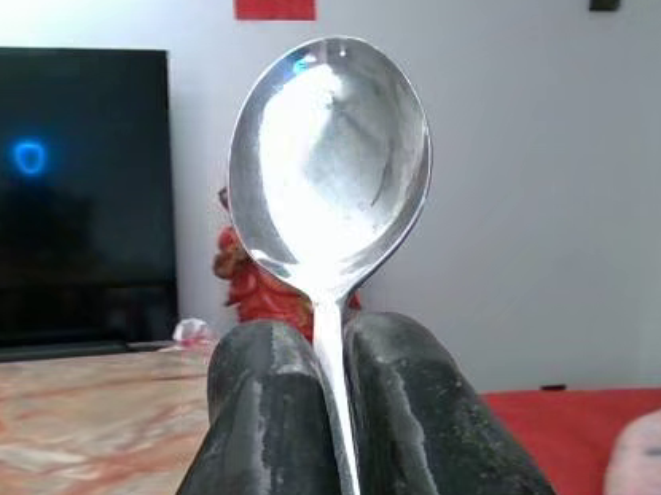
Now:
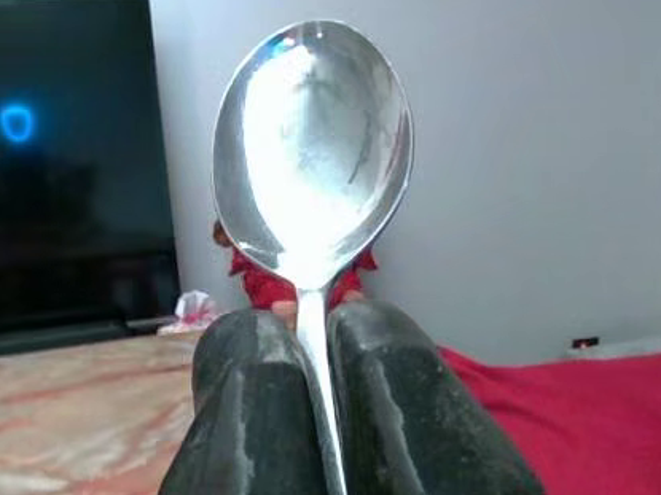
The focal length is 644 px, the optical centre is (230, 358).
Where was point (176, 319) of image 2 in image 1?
[173, 342]
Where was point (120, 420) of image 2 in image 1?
[128, 415]
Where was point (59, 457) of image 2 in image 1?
[77, 439]
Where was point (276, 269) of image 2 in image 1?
moved
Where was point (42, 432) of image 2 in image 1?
[61, 420]
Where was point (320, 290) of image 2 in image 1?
moved
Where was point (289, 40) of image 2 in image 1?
moved
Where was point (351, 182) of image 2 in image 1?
moved
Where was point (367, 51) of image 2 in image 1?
moved
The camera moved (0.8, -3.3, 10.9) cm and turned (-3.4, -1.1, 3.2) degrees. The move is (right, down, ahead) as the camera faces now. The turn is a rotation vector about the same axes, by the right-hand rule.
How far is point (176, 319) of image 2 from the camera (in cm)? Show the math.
In image 1: (173, 342)
Lens distortion: small
Corrected for the turn = (173, 342) rotated by (3.4, 1.1, -3.2) degrees = (183, 307)
Shift in y = 307 − 319 = -12 px
Pixels from centre = 307 − 358 = -51 px
Depth = (focal length × move down − pixels from centre × move ahead) / shift = (644 × (-3.3) − (-51) × 10.9) / (-12) = (-2125.2 − (-555.9)) / (-12) = -1569.3 / (-12) = 130.8 cm
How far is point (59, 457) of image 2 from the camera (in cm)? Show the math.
In image 1: (77, 439)
Lens distortion: small
Corrected for the turn = (77, 439) rotated by (3.4, 1.1, -3.2) degrees = (95, 408)
Shift in y = 408 − 457 = -49 px
Pixels from centre = 408 − 358 = 50 px
Depth = (focal length × move down − pixels from centre × move ahead) / shift = (644 × (-3.3) − 50 × 10.9) / (-49) = (-2125.2 − 545) / (-49) = -2670.2 / (-49) = 54.5 cm
